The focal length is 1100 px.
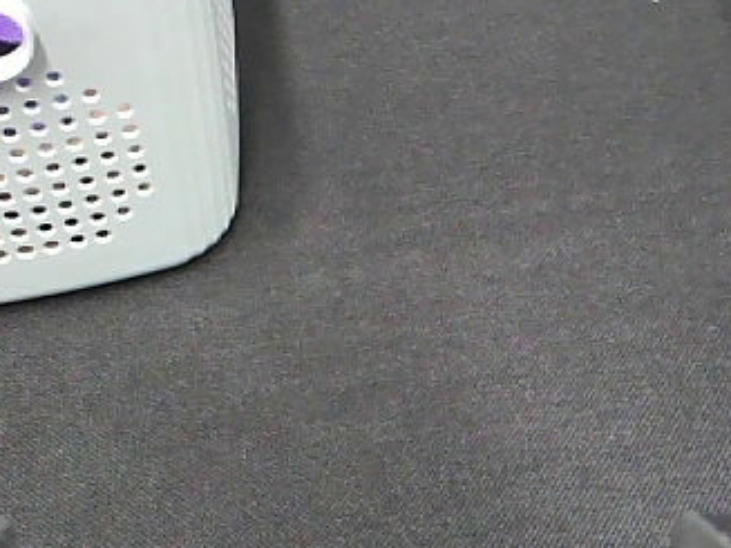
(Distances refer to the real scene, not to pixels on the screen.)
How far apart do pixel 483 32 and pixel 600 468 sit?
0.262 m

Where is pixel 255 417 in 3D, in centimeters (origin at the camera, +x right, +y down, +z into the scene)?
(-4.2, 5.5, 42.5)

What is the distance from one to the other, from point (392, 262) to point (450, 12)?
0.587ft

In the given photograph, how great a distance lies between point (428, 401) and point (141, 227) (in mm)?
134

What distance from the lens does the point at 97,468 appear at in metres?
0.411

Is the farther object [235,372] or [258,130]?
[258,130]

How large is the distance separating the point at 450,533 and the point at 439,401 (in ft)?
0.186

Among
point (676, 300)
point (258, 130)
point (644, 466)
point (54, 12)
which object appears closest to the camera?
point (54, 12)

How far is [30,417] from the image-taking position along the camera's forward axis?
0.426 metres

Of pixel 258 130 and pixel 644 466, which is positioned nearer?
pixel 644 466

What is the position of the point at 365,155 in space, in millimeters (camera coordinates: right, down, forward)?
(0, -56, 520)

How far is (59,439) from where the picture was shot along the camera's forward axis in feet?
1.375

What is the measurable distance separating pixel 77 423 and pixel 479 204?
0.656ft

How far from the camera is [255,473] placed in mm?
408

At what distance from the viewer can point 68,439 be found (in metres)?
0.419

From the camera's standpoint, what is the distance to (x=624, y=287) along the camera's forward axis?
0.465m

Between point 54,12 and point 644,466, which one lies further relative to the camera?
point 644,466

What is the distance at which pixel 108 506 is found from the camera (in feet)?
1.312

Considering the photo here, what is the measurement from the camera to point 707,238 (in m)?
0.482

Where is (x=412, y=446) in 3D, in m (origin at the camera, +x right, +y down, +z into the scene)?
(0.018, 0.065, 0.415)

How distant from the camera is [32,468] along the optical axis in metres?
0.411

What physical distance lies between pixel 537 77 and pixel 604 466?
22.4 centimetres

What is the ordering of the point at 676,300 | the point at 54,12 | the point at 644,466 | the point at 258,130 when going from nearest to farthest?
1. the point at 54,12
2. the point at 644,466
3. the point at 676,300
4. the point at 258,130
